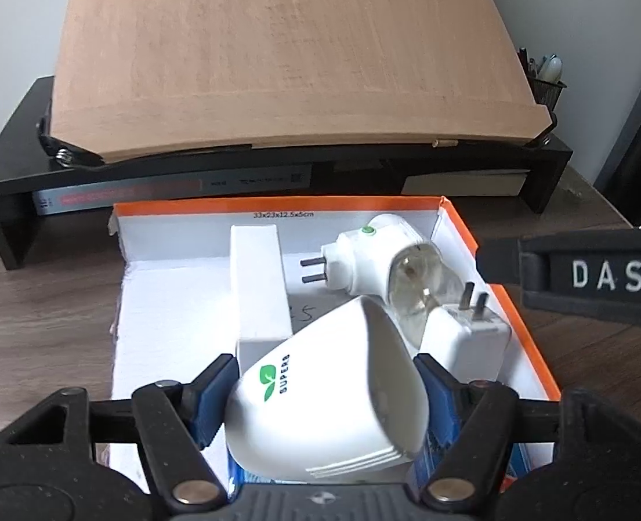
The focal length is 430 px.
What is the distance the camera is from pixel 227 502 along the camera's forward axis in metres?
0.060

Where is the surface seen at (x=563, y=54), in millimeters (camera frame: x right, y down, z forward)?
(368, -315, 530)

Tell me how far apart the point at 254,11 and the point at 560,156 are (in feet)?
0.967

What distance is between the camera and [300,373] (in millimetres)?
111

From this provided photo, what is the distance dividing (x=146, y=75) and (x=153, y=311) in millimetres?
155

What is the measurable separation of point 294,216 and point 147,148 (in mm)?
105

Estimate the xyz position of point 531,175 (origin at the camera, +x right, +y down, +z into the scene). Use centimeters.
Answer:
(21.3, -8.6, 39.6)

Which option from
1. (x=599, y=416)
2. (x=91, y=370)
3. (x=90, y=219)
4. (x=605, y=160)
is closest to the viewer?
(x=599, y=416)

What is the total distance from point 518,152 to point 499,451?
312 millimetres

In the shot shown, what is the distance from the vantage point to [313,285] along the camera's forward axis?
284 mm

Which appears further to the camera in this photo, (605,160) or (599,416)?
(605,160)

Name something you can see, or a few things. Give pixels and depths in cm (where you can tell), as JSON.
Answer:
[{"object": "clear bulb", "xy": [386, 257]}, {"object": "orange box", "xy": [532, 348], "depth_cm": 21.5}, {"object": "white carton", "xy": [259, 286], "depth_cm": 20.7}, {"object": "green logo", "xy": [268, 375], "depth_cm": 11.9}, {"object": "black desk riser", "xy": [15, 210], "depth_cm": 26.1}, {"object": "tilted wooden board", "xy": [293, 31], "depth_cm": 28.8}]

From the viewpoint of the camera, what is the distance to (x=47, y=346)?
228mm

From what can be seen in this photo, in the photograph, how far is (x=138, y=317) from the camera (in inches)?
9.97

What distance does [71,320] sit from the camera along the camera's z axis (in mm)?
245

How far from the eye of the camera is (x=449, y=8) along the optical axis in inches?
13.42

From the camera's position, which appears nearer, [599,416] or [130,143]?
[599,416]

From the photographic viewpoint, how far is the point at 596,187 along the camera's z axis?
775 millimetres
